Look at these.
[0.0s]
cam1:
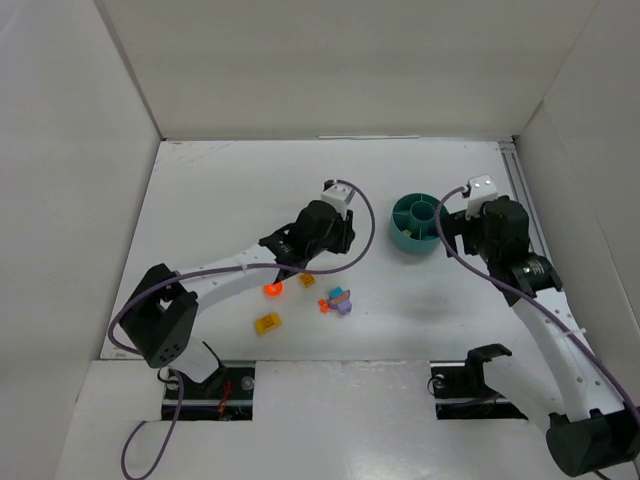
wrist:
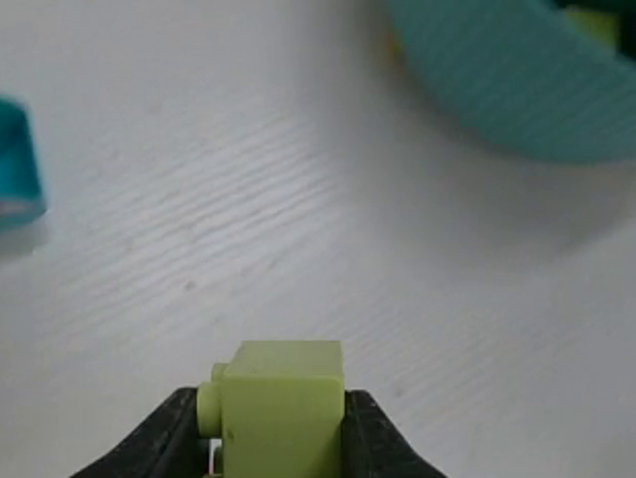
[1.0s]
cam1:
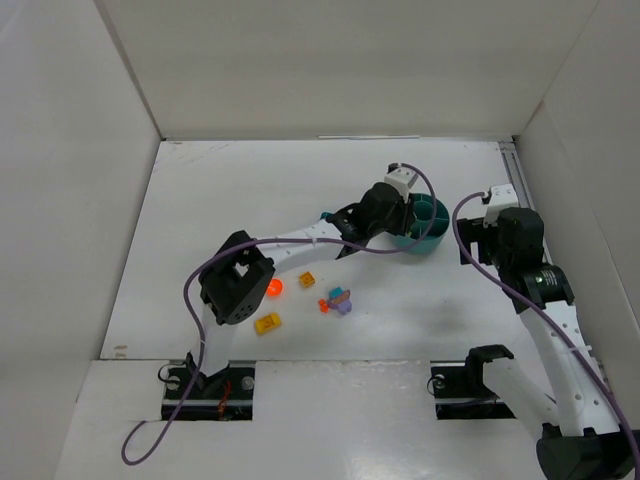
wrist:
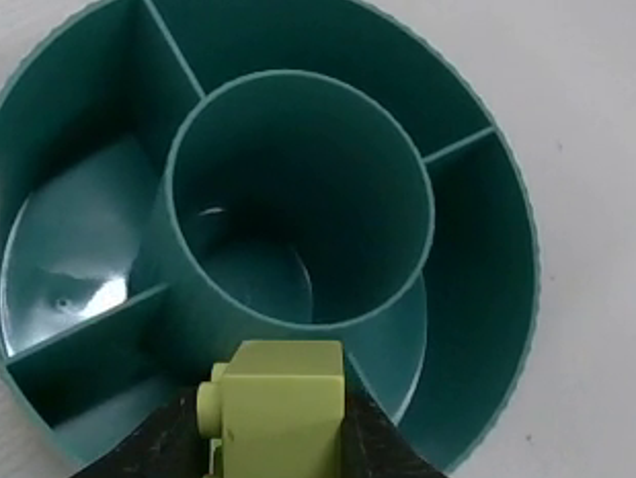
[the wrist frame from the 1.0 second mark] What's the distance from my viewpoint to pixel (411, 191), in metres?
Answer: 0.195 meters
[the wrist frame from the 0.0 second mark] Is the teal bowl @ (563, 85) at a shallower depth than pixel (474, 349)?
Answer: Yes
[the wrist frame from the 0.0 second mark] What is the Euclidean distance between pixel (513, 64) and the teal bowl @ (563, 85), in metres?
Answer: 0.016 meters
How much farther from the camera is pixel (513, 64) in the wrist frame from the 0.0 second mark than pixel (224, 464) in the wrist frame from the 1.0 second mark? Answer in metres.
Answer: 0.119 meters
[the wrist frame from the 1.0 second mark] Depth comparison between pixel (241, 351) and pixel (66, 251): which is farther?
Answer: Pixel (66, 251)
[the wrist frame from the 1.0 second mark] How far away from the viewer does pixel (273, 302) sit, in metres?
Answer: 0.269 meters
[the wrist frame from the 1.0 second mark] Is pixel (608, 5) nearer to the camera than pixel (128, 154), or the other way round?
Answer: Pixel (128, 154)
